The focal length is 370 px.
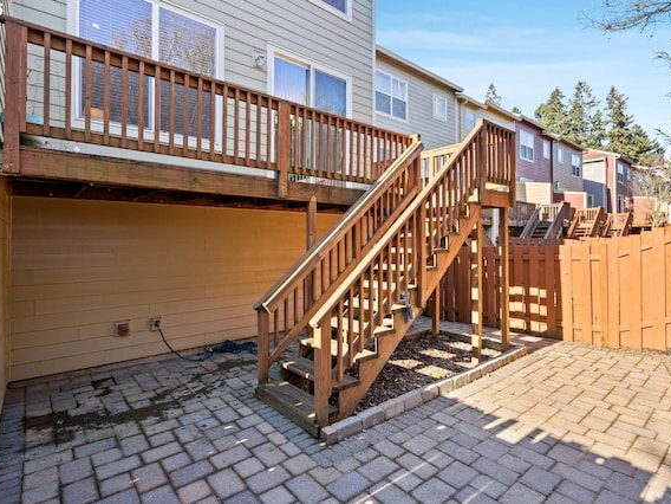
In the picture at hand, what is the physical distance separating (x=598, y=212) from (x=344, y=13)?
12.0 meters

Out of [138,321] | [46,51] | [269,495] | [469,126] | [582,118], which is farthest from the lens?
[582,118]

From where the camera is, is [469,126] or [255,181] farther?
[469,126]

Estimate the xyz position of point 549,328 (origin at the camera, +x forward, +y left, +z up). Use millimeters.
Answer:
(6293, -3550, -1262)

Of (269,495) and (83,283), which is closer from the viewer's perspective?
(269,495)

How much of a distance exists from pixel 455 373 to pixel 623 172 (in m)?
32.8

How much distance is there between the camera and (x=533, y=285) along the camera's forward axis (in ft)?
21.3

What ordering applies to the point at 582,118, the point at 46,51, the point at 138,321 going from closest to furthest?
the point at 46,51
the point at 138,321
the point at 582,118

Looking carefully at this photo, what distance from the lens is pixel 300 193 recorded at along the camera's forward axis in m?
4.63

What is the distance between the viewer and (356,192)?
5363 mm

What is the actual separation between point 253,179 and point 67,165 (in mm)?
1748

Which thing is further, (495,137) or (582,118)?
(582,118)

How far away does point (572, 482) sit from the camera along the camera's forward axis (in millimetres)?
2522

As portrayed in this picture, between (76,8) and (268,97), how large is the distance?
2.61m

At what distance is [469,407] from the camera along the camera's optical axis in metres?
3.66

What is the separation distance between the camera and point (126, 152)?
4.59 meters

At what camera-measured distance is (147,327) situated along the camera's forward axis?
5223 millimetres

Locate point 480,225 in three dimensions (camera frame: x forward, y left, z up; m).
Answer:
(5.15, -1.97, 0.36)

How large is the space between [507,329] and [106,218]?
563 centimetres

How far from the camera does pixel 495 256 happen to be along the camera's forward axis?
682 centimetres

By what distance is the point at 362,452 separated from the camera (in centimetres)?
288

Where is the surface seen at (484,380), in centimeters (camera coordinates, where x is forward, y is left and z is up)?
(435, -172, -147)

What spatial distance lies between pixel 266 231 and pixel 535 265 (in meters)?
4.66
